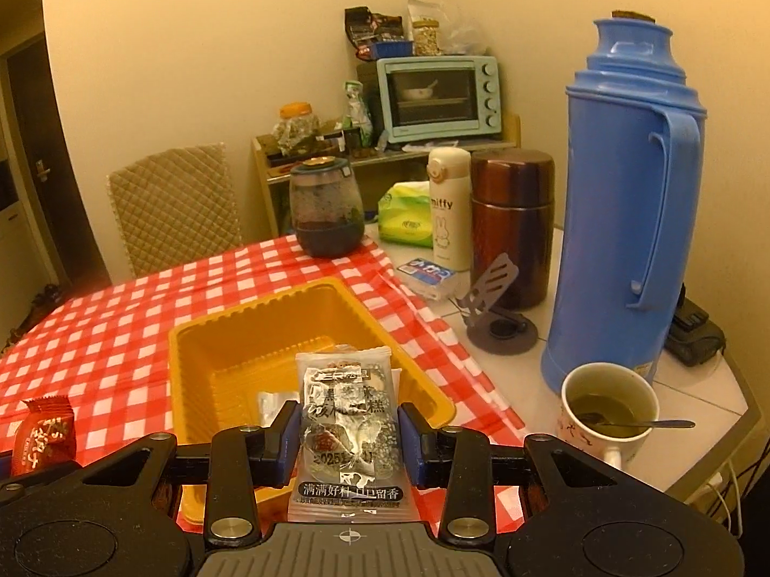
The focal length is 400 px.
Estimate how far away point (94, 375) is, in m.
0.491
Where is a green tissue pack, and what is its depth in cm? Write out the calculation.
Location: (405, 205)
Endpoints: (402, 182), (406, 244)
Apparent size = sqrt((406 - 402)**2 + (244 - 182)**2) = 62 px
Physical size ~ 11.3 cm
Depth = focal length * physical size / apparent size = 400 * 11.3 / 62 = 72.9 cm
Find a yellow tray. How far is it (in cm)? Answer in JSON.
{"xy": [234, 354], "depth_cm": 46.7}
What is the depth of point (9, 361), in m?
0.557
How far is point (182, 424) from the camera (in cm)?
31.2
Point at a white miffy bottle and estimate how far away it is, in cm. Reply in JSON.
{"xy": [447, 162], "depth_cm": 51.6}
